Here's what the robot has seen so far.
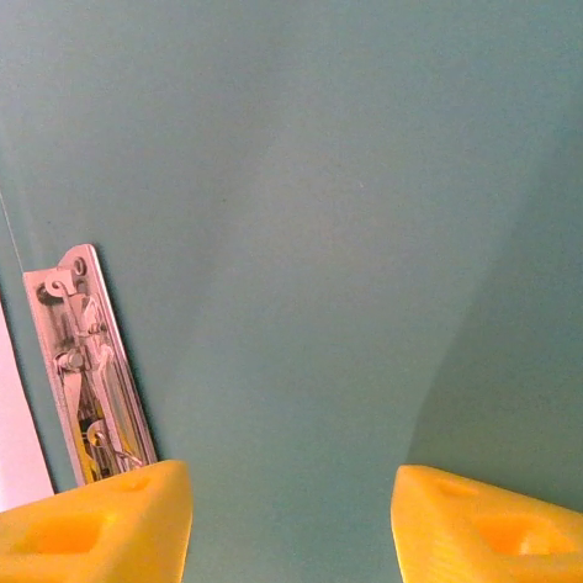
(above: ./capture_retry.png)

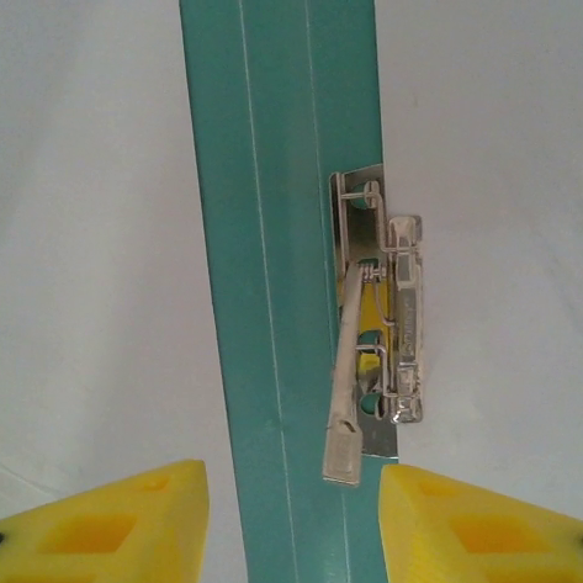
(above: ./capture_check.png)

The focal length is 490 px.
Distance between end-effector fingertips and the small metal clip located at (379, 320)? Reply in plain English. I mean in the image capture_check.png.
Around 8.0 cm to the small metal clip located at (379, 320).
